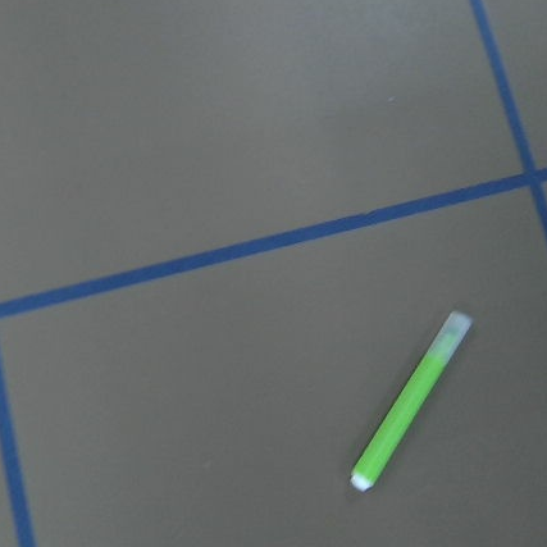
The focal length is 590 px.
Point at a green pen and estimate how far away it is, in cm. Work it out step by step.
Location: (372, 463)
Opposite edges: (357, 487), (464, 314)
Size in the image = sqrt((464 - 357)**2 + (487 - 314)**2) = 203 px
True size ~ 14.2 cm
Depth = focal length * true size / size in the image = 590 * 14.2 / 203 = 41.3 cm
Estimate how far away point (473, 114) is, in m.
0.454
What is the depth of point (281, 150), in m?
0.430
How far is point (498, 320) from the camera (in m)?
0.430
